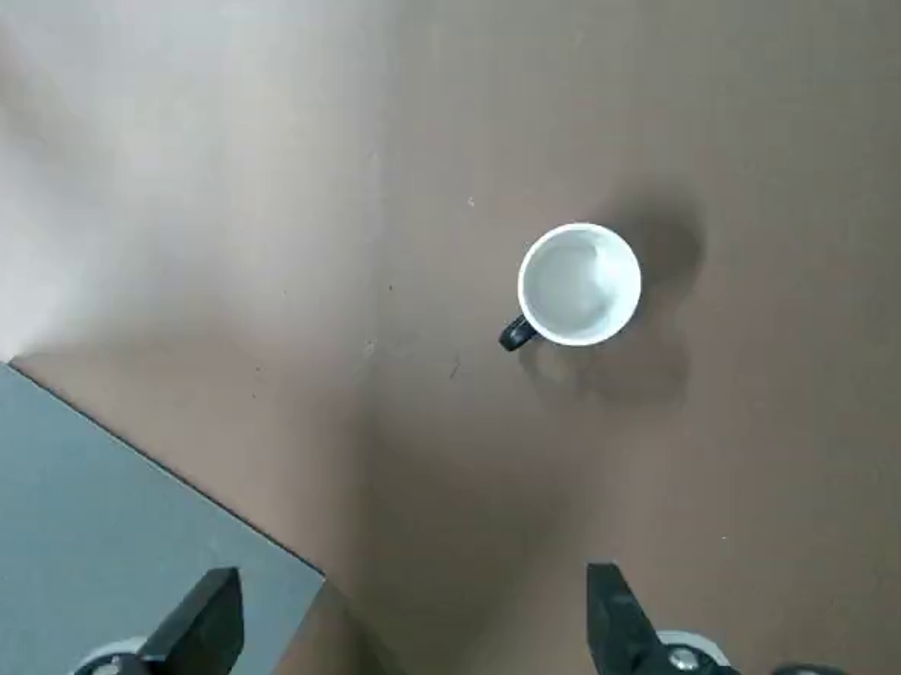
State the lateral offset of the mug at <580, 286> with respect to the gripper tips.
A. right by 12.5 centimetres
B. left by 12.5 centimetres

A

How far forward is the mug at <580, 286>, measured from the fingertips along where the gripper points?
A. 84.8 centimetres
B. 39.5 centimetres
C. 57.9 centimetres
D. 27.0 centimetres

B

